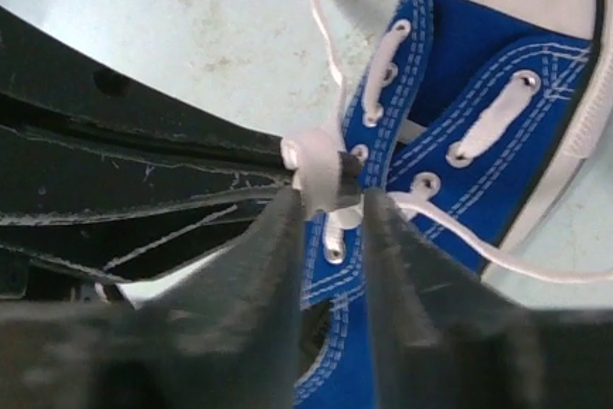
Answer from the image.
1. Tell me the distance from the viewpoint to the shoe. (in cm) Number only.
21.0
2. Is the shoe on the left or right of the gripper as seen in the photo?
right
